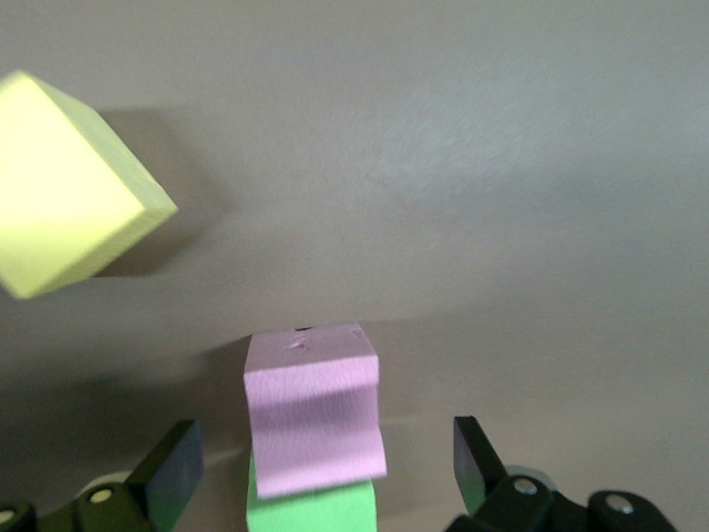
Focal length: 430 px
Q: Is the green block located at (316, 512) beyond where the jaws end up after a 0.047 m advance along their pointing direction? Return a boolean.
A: False
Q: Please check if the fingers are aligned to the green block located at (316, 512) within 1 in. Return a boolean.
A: False
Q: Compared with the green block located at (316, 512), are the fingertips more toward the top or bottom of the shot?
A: Top
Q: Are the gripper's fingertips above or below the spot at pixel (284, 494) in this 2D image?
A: Above
